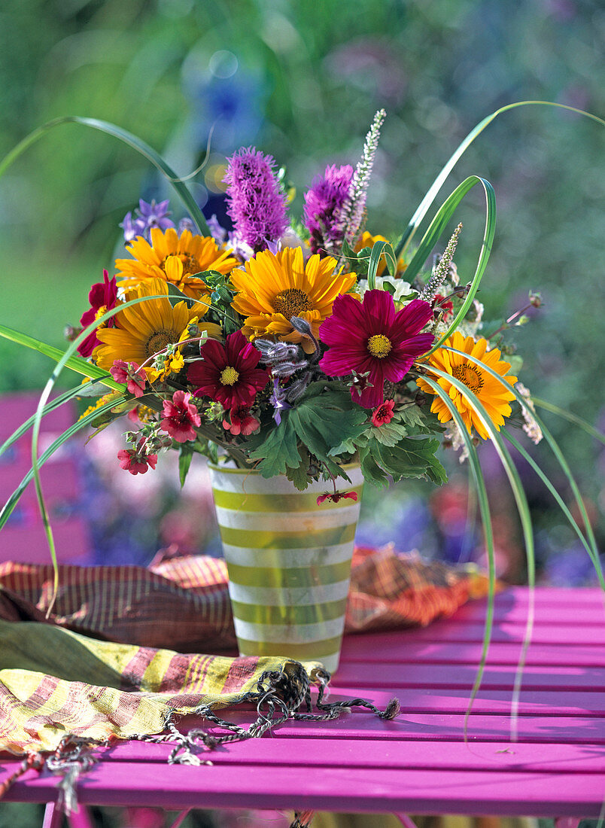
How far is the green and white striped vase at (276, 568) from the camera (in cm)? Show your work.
Endpoints: (280, 475), (281, 656)
True size ≈ 13.6 cm
Size in pixels = √((281 - 280)² + (656 - 475)²) = 181 px
Focal length ≈ 2320 px
Depth = focal length × true size / size in pixels = 2320 × 13.6 / 181 = 174.3 cm
